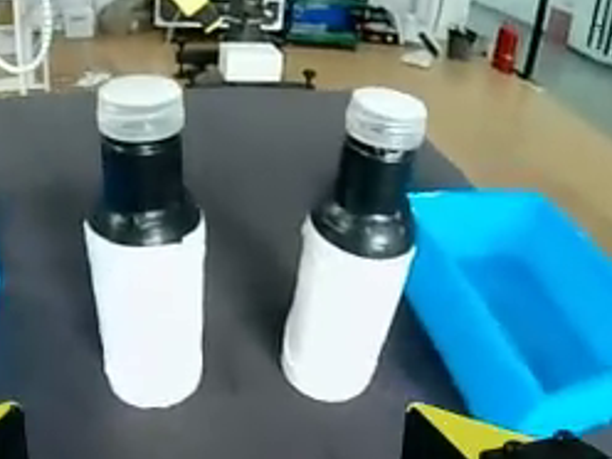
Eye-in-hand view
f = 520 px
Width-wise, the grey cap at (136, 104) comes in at 38 millimetres.
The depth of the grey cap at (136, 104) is 218 millimetres.
